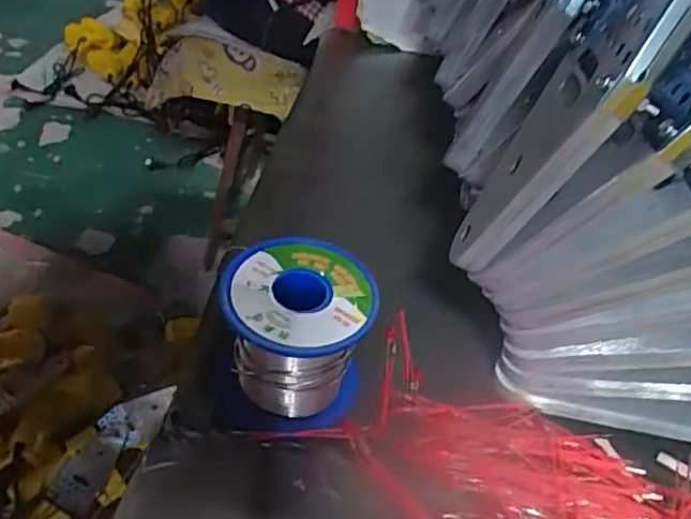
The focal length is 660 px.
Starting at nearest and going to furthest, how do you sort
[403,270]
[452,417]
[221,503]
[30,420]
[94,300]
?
[221,503]
[452,417]
[403,270]
[30,420]
[94,300]

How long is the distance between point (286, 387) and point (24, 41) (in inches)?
92.07

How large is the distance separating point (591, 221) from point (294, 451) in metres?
0.157

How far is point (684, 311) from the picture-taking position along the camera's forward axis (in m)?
0.268

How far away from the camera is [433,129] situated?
0.483 metres

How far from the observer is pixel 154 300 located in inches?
53.63

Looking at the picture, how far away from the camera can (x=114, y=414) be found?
106.2 cm

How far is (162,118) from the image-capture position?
2008mm

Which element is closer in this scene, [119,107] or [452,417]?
[452,417]

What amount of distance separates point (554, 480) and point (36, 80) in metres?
2.117

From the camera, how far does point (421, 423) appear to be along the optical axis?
306 millimetres

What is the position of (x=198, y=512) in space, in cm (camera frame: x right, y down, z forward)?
(-5.9, 10.2, 26.6)

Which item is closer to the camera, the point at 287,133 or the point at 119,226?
the point at 287,133

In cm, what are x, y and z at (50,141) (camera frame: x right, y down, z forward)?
(-80.8, -32.5, 181.1)

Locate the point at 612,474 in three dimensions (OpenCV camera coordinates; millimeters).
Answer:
(118, 95, 292)

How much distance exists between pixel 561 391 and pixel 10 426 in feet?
3.013

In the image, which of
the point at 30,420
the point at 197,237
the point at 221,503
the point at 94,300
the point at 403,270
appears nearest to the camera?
the point at 221,503

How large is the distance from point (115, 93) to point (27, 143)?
1.043 ft

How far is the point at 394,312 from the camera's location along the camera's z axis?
0.359 m

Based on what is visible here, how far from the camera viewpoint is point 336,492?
0.915 ft

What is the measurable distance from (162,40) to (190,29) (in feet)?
3.025

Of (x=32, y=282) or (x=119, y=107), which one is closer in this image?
(x=32, y=282)

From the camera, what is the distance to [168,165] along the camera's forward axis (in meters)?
1.798
